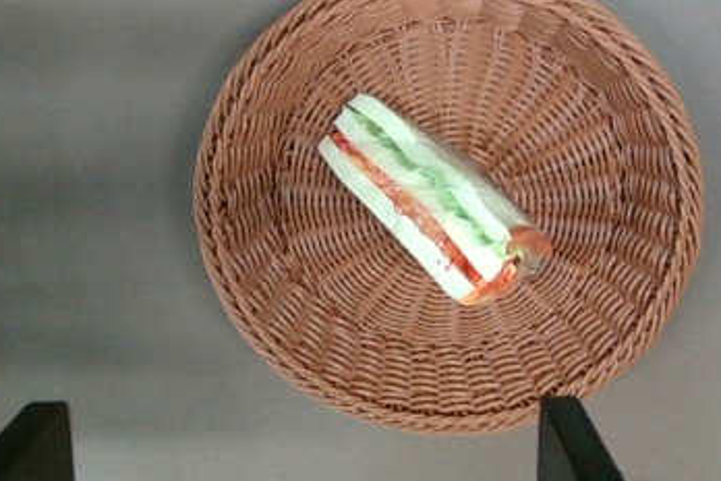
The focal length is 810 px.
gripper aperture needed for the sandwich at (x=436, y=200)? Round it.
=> 5 cm
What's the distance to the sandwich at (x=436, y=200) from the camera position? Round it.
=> 42 cm
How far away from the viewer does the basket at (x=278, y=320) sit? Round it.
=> 51 cm
